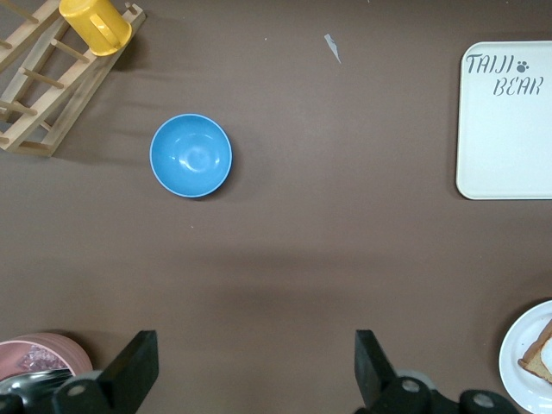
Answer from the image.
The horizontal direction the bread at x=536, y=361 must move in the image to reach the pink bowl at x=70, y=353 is left.
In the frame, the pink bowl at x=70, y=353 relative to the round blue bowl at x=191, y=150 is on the left.
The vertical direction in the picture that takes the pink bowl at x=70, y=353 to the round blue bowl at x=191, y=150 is up.
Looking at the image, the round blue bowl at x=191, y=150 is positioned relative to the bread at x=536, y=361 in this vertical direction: up.
